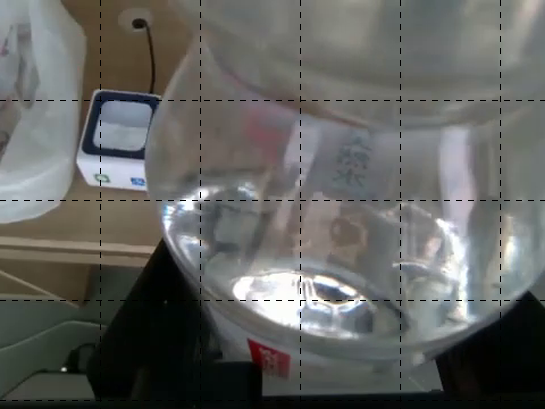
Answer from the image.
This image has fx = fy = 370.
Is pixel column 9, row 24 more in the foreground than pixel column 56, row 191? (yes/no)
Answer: no
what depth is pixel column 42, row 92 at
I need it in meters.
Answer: It's about 0.492 m away.
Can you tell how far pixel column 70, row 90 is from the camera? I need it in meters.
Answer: That's 0.469 m.
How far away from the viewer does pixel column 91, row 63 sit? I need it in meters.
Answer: 0.589 m, roughly.
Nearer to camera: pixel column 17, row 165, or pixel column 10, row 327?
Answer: Pixel column 17, row 165 is in front.
